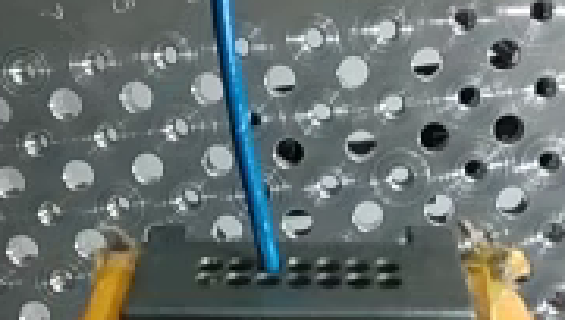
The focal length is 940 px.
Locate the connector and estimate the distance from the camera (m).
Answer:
[293, 312], 0.112 m

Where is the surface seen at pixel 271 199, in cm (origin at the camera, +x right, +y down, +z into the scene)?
(-0.3, 1.2, 28.6)

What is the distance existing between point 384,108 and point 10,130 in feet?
0.36

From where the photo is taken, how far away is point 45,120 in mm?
279

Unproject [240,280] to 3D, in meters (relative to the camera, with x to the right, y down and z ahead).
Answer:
(-0.005, 0.015, 0.119)

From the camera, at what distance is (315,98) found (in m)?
0.28

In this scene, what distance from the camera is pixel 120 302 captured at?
0.12 metres

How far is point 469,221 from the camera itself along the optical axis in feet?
0.93

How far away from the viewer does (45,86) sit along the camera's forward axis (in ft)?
0.91

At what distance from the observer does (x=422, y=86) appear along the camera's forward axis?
0.28 m

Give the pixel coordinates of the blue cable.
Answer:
(233, 76)

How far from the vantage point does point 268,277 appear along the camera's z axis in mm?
119

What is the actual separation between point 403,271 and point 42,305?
196 mm

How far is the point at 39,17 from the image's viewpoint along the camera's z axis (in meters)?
0.27

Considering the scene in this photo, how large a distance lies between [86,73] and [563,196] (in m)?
0.14

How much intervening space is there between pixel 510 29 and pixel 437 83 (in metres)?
0.03
